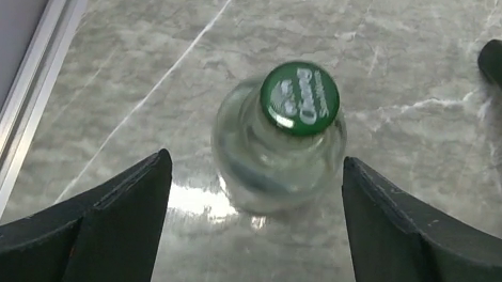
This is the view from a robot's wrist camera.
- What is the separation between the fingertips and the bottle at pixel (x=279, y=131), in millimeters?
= 18
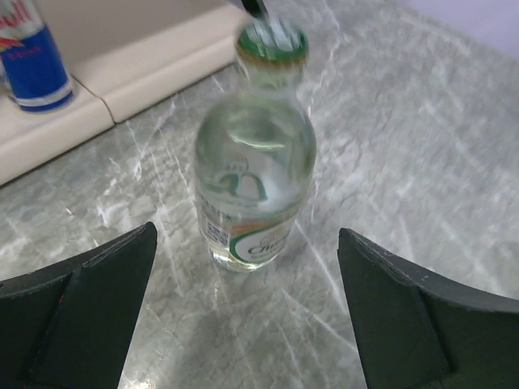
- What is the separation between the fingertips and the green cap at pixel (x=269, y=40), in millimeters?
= 82
